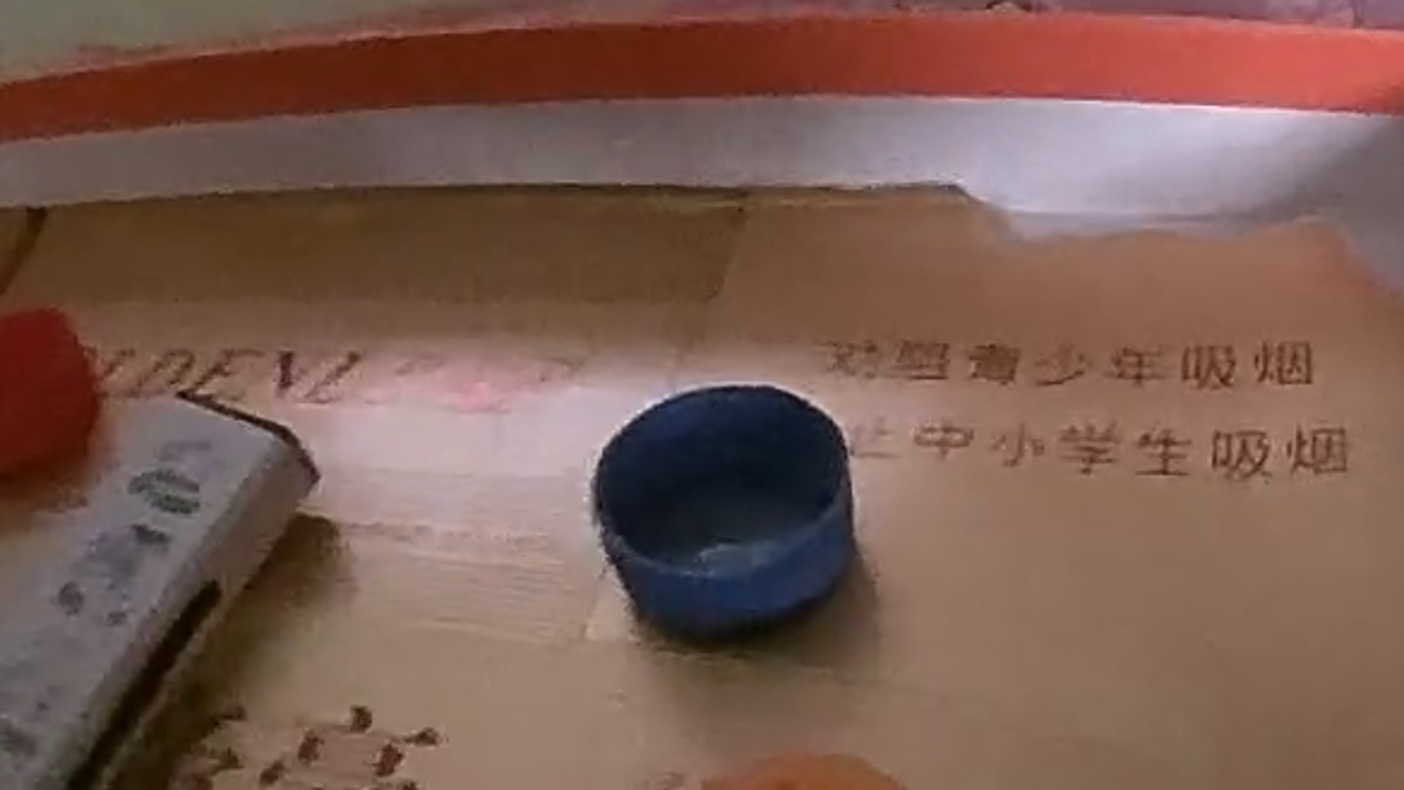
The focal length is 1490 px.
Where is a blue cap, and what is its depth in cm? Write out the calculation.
Pixel: (718, 498)
Opposite edges: (601, 534), (848, 485)
Size in the image = √((848 - 601)² + (534 - 485)²) = 252 px
True size ≈ 2.9 cm
Distance = focal length × true size / size in the image = 1490 × 2.9 / 252 = 17.1 cm
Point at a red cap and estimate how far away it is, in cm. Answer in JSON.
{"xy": [10, 390], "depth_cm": 20.7}
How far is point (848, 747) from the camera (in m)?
0.161
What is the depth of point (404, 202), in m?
0.239
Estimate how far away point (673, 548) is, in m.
0.173
